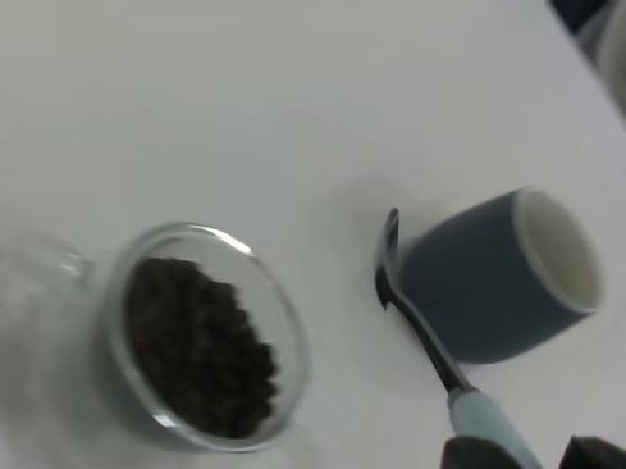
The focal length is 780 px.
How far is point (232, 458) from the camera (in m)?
0.361
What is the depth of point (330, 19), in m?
0.571
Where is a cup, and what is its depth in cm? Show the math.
Pixel: (505, 274)
Endpoints: (428, 318), (581, 231)
Size in the image = √((581 - 428)² + (318 - 231)²) = 176 px
Physical size ≈ 10.4 cm
Distance from the camera = focal length · physical size / size in the image = 780 · 10.4 / 176 = 46.1 cm
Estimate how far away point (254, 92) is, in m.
0.482
